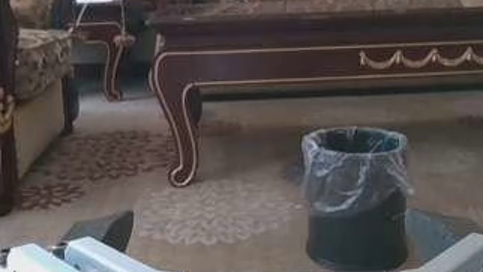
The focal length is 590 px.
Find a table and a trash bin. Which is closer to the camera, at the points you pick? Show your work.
Table: pixel (419, 39), depth ~ 175.2 cm
Trash bin: pixel (357, 176), depth ~ 121.0 cm
Depths: 121.0 < 175.2
Answer: trash bin
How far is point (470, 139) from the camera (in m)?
2.17
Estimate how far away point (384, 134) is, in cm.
136.4
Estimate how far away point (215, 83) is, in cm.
174.2
